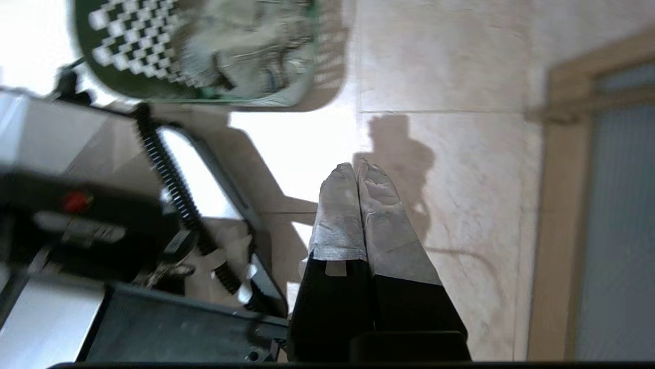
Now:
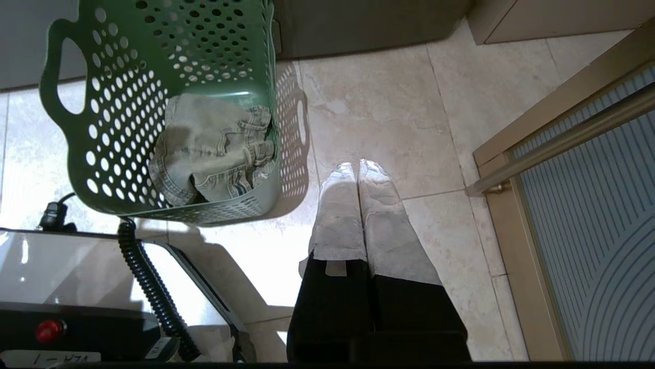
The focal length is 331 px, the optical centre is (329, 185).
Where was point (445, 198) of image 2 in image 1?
[499, 119]
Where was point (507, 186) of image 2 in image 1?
[578, 119]
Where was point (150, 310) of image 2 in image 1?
[168, 200]
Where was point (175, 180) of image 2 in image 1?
[197, 56]
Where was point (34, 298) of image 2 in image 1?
[54, 165]
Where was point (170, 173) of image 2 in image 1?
[191, 48]
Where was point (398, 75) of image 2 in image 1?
out of view
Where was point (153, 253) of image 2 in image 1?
[172, 140]
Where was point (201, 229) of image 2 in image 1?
[226, 112]
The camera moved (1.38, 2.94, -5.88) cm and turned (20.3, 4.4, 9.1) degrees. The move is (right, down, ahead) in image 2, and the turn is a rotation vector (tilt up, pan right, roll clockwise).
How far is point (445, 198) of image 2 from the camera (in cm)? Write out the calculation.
Same point in image 1: (499, 119)
Lens distortion: small
Corrected for the turn = (499, 119) rotated by (-20.3, -4.4, -9.1) degrees = (462, 214)
Disparity in x = 462 - 445 = 17 px
Pixels from centre = 462 - 329 = 133 px
Depth = (focal length * move right - pixels from centre * move ahead) / disparity = (331 * 1.38 - 133 * (-5.88)) / 17 = (456.78 - (-782.04)) / 17 = 1238.82 / 17 = 72.9 cm
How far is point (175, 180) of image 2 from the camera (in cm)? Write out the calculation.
Same point in image 1: (197, 56)
Lens distortion: small
Corrected for the turn = (197, 56) rotated by (-20.3, -4.4, -9.1) degrees = (166, 200)
Disparity in y = 200 - 180 = 20 px
Pixels from centre = 200 - 185 = 15 px
Depth = (focal length * move down - pixels from centre * move ahead) / disparity = (331 * 2.94 - 15 * (-5.88)) / 20 = (973.14 - (-88.2)) / 20 = 1061.34 / 20 = 53.1 cm
